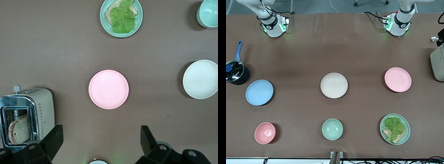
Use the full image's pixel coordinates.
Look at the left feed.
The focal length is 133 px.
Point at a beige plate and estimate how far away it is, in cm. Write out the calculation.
Position in the image: (201, 79)
Endpoints: (200, 60), (200, 99)
Apparent size = 99 − 60 = 39 px
True size ≈ 19.4 cm
Distance = focal length × true size ÷ apparent size = 133 × 19.4 ÷ 39 = 66.2 cm
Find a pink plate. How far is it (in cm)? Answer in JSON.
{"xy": [108, 88], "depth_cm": 67.7}
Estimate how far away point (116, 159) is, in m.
0.735
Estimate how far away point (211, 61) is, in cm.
66.1
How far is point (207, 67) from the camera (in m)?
0.653
